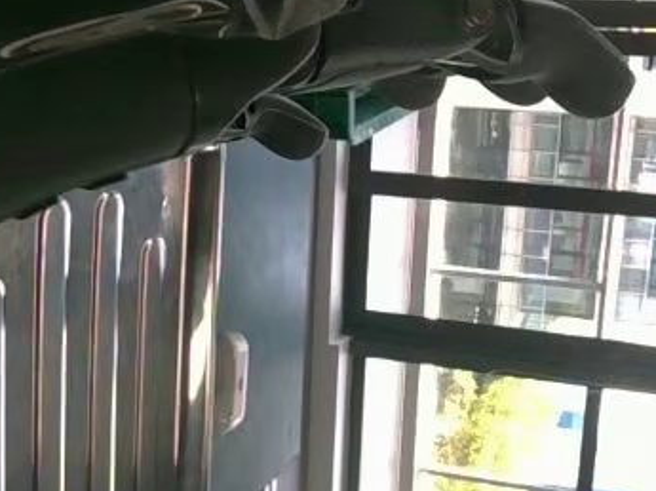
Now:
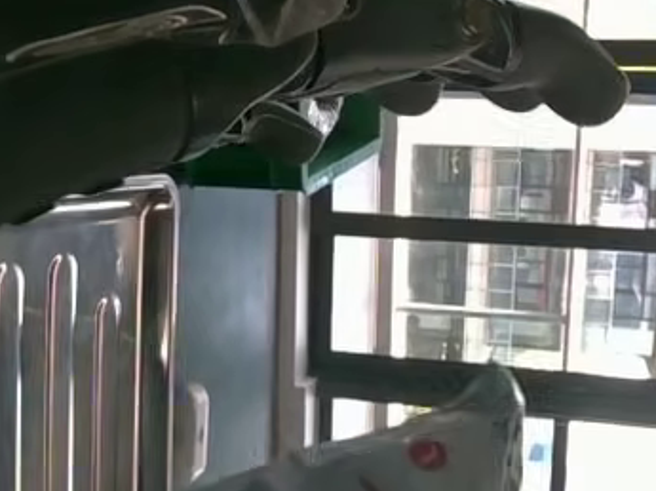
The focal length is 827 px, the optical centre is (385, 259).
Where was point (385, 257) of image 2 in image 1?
[421, 218]
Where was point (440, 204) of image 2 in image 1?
[478, 167]
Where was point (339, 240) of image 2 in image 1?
[376, 200]
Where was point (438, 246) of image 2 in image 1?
[474, 209]
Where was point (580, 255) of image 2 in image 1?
[618, 224]
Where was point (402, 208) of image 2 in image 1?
[440, 169]
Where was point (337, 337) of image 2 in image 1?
[372, 297]
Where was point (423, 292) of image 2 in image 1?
[458, 255]
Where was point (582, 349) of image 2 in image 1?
[616, 318]
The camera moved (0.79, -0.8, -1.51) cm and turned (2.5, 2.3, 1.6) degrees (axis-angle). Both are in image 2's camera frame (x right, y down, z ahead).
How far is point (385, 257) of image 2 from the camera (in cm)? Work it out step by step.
Match in image 1: (421, 218)
Lens distortion: small
With the camera's turn undone = (421, 218) rotated by (-2.5, -2.3, -1.6) degrees = (387, 254)
Parallax in y = 254 − 257 = -3 px, too small to triangulate
Depth by eye ≈ 322.8 cm
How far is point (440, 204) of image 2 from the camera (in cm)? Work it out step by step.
Match in image 1: (478, 167)
Lens distortion: small
With the camera's turn undone = (478, 167) rotated by (-2.5, -2.3, -1.6) degrees = (442, 202)
Parallax in x = 442 − 440 = 2 px, too small to triangulate
Depth by eye ≈ 312.5 cm
